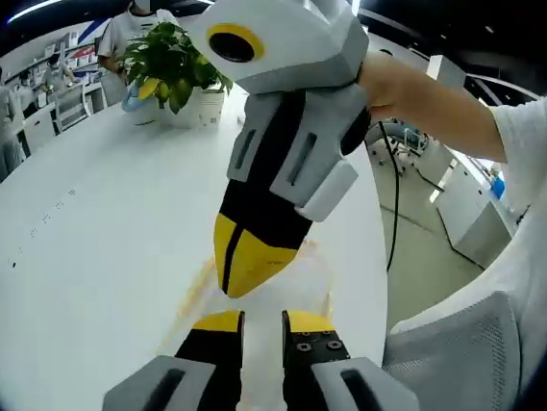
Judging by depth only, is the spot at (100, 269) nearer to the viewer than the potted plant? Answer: Yes
